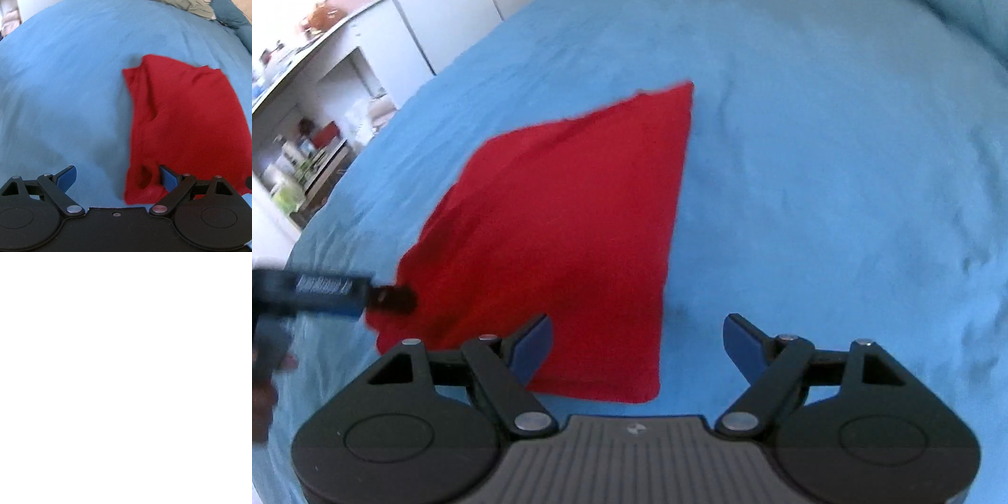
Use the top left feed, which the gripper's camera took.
From the camera's point of view, is the spot at (137, 135) more than 90mm away? Write 1 for yes and 0 for no. 1
From where this photo was taken, how far away is the red garment at (186, 124)? About 185mm.
Depth reading at the spot at (220, 54)? Somewhere near 401mm.
What is the distance between the red garment at (186, 124) and the spot at (26, 126), measured point to point? 222mm
From this vantage point, how far off is the spot at (184, 28)? The spot at (184, 28) sits about 452mm away.
Which is further into the scene, the spot at (24, 149) or the spot at (74, 207)? The spot at (24, 149) is further.
The spot at (26, 126) and the spot at (173, 64): which one is nearer to the camera? That's the spot at (26, 126).
